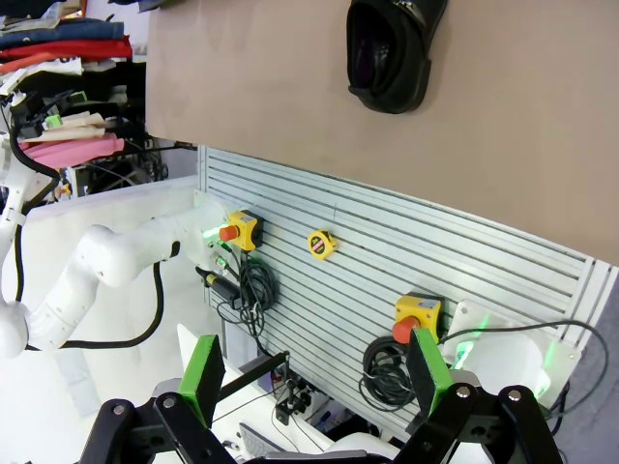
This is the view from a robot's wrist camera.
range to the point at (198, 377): 111 millimeters.
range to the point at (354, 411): 828 millimeters.
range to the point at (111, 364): 1967 millimeters.
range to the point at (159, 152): 3077 millimeters.
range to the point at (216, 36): 615 millimeters.
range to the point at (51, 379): 1647 millimeters.
